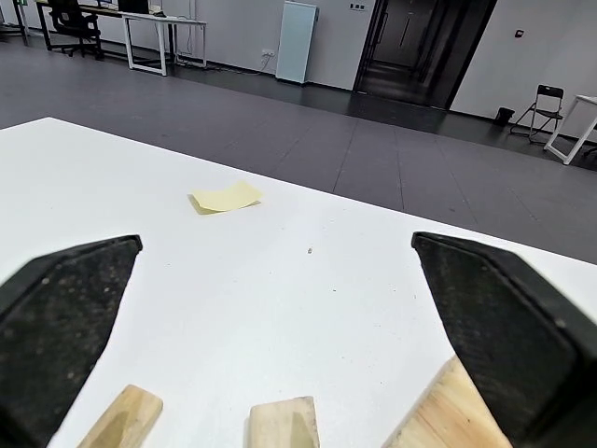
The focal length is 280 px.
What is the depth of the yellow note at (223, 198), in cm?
37.8
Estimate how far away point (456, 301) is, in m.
0.075
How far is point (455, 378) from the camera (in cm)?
19.5
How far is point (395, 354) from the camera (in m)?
0.214
